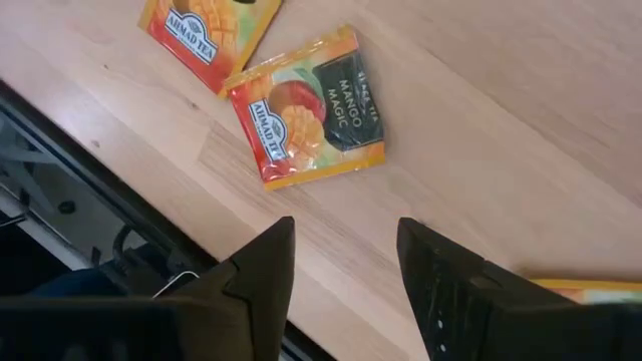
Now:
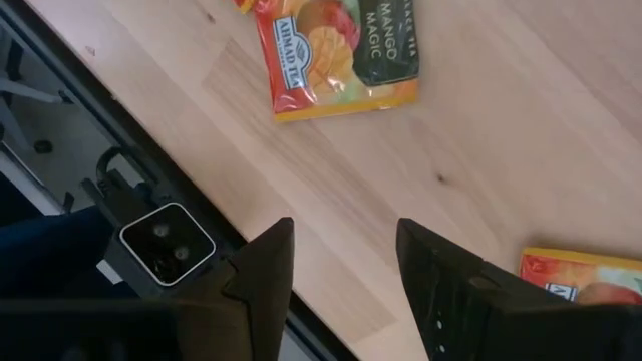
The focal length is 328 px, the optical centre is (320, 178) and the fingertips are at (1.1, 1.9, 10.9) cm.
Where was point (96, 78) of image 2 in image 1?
[103, 165]
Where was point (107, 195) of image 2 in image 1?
[125, 273]
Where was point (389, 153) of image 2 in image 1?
[372, 207]
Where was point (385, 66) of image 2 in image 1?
[353, 133]
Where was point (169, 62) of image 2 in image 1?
[164, 146]
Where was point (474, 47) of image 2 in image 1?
[429, 108]
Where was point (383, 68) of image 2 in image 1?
[352, 135]
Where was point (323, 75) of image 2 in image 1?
[300, 146]
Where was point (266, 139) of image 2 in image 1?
[260, 205]
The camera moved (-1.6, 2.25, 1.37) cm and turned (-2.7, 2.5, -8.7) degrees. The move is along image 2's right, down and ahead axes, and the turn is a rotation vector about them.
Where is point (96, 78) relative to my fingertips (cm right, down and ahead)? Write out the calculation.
Match in image 1: (103, 165)
Lens distortion: small
With the camera's turn undone = (103, 165) rotated by (2.7, -2.5, 8.7) degrees = (86, 114)
Shift in y = 114 - 78 = 36 px
Pixels from centre = 114 - 178 = -64 px
Depth = (focal length · move down - pixels from centre · move ahead) / shift = (328 · 2.25 - (-64) · 1.37) / 36 = (738 - (-87.68)) / 36 = 825.68 / 36 = 22.9 cm
Right of the camera ≈ -15.8 cm
Down from the camera ≈ -7.1 cm
From the fingertips = (right, down, depth) - fingertips = (-15.8, -7.1, 22.9) - (1.1, 1.9, 10.9) = (-16.9, -9.0, 12.0) cm
Between the fingers? no
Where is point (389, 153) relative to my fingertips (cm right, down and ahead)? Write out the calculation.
Match in image 1: (372, 207)
Lens distortion: small
With the camera's turn undone = (372, 207) rotated by (2.7, -2.5, 8.7) degrees = (354, 198)
Shift in y = 198 - 153 = 45 px
Pixels from centre = 198 - 178 = 20 px
Depth = (focal length · move down - pixels from centre · move ahead) / shift = (328 · 2.25 - 20 · 1.37) / 45 = (738 - 27.4) / 45 = 710.6 / 45 = 15.8 cm
Right of the camera = (x - centre x) · depth / focal length = (389 - 320) · 15.8 / 328 = 3.3 cm
Down from the camera = (y - centre y) · depth / focal length = (153 - 178) · 15.8 / 328 = -1.2 cm
From the fingertips = (right, down, depth) - fingertips = (3.3, -1.2, 15.8) - (1.1, 1.9, 10.9) = (2.2, -3.1, 4.9) cm
Between the fingers? no
